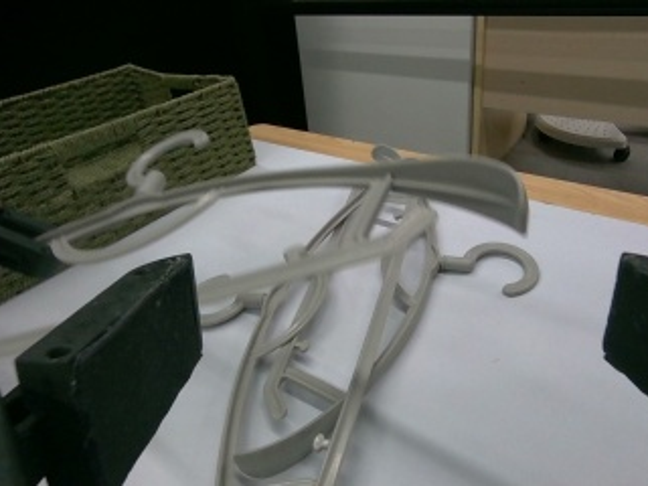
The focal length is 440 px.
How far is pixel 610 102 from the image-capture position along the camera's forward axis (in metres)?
1.222

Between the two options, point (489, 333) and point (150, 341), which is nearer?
point (150, 341)

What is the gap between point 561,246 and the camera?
0.381m

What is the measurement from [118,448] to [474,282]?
33.0 centimetres

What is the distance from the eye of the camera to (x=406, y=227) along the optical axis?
428mm

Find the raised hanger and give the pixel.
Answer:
(440,177)

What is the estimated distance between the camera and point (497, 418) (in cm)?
26.0

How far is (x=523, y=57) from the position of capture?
1.308 meters

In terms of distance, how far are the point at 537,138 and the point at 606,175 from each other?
1.359 ft

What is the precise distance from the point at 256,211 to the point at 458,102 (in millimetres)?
1218

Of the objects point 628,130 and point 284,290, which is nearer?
point 284,290

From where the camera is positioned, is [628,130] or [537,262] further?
[628,130]

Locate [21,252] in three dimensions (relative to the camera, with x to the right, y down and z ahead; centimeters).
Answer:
(-18.0, 0.5, 27.9)

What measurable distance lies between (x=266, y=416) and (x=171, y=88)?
1.789 feet

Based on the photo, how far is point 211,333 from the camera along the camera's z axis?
1.188ft

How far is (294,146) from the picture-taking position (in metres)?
0.691

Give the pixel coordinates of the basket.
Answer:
(86,122)

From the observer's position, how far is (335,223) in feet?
1.518

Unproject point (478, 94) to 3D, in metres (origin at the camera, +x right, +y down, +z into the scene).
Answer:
(0.527, -0.505, 1.451)
